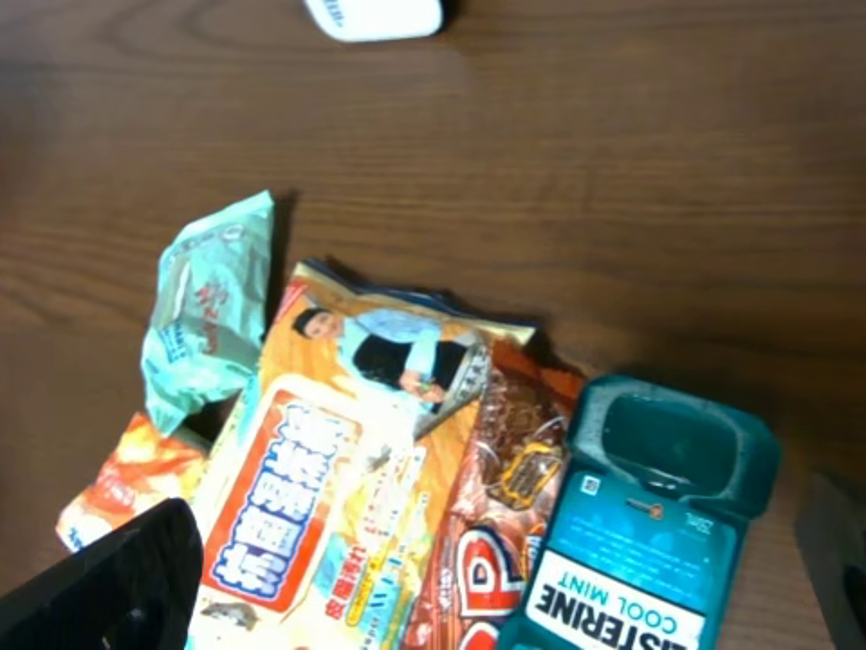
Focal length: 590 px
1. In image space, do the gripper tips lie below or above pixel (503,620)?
above
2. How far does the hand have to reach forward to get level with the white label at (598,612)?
2.5 in
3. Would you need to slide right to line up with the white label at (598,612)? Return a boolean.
true
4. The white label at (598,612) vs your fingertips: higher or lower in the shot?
lower
